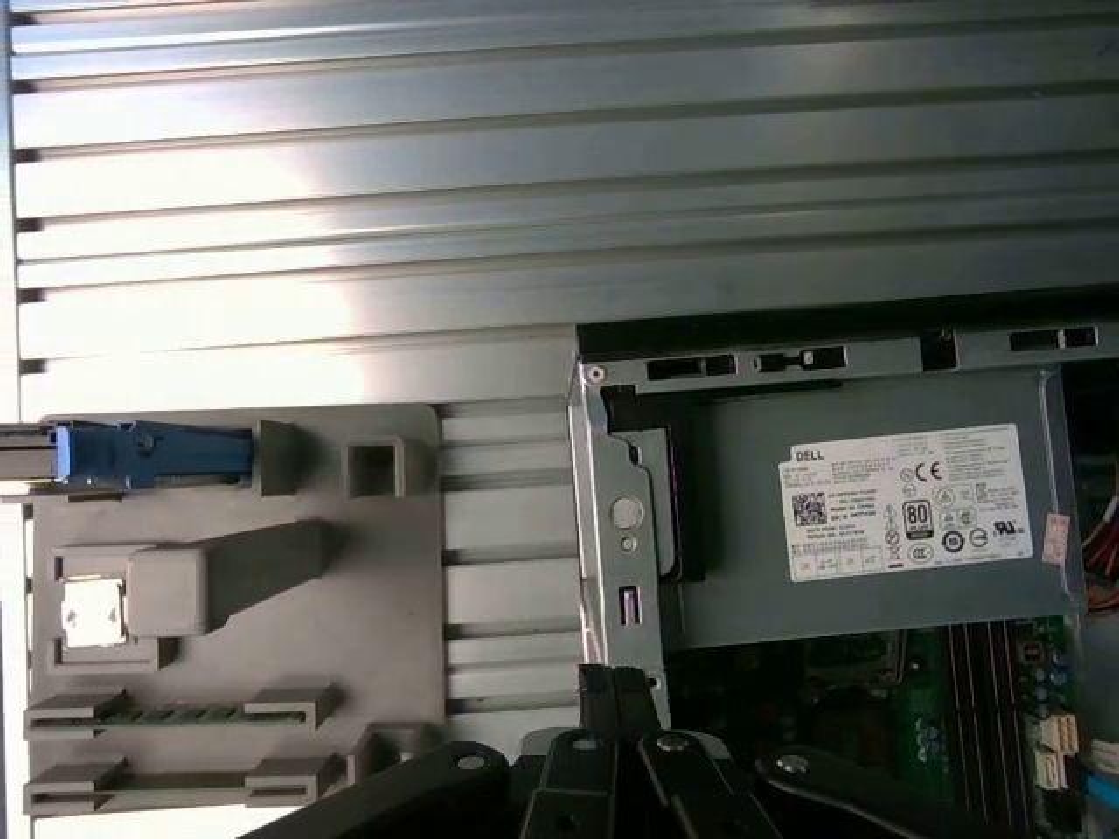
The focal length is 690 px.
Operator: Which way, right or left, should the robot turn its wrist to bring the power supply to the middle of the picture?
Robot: right
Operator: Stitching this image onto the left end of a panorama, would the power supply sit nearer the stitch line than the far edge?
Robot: yes
